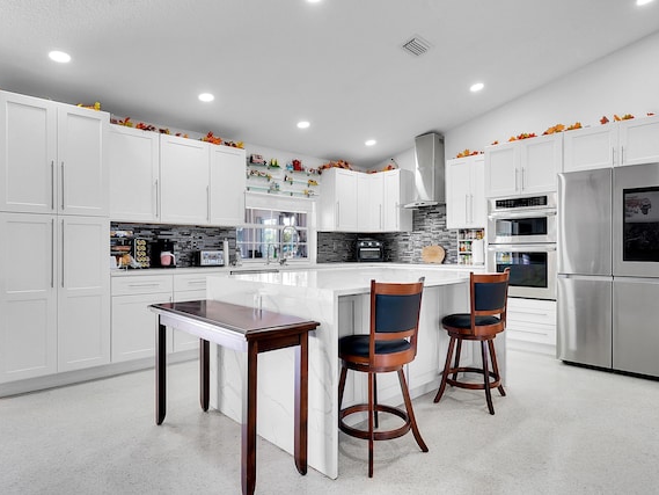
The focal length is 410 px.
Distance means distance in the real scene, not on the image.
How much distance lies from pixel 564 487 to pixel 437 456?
2.06ft

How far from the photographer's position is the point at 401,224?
6.37 metres

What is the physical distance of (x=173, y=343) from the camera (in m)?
4.26

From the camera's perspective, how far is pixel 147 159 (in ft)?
14.2

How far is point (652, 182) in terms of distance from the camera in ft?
11.6

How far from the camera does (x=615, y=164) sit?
3947mm

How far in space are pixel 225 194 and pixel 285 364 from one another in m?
3.05

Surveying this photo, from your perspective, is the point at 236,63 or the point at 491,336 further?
the point at 236,63

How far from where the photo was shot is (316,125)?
537 centimetres

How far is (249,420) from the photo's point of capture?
1905 mm

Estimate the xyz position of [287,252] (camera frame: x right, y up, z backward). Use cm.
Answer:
(-60, -7, -598)

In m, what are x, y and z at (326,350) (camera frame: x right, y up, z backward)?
(-0.02, -0.54, -2.14)

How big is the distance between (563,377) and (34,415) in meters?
4.29

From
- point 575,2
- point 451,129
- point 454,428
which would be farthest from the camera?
point 451,129

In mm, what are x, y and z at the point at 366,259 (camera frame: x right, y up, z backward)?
(617, -191, -6747)

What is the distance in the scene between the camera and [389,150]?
6557 millimetres

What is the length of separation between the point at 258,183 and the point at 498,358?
3770 mm

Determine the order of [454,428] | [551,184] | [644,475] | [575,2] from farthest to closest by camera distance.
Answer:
[551,184], [575,2], [454,428], [644,475]

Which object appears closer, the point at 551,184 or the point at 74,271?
the point at 74,271

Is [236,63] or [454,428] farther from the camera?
[236,63]

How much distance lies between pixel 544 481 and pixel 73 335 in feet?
12.3

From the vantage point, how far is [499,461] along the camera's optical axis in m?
2.20

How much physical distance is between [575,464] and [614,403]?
3.93ft
